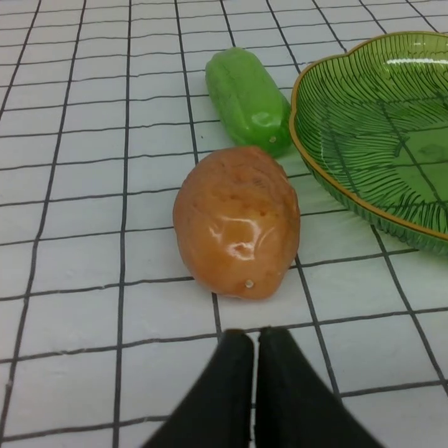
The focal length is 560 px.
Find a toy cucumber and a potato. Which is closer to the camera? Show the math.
Toy cucumber: pixel (248, 98), depth ≈ 36.4 cm
Potato: pixel (237, 206), depth ≈ 25.5 cm
Comparison: 25.5 < 36.4
Closer: potato
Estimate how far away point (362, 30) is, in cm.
52.9
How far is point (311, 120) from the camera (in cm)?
37.3
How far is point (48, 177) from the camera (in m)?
0.365
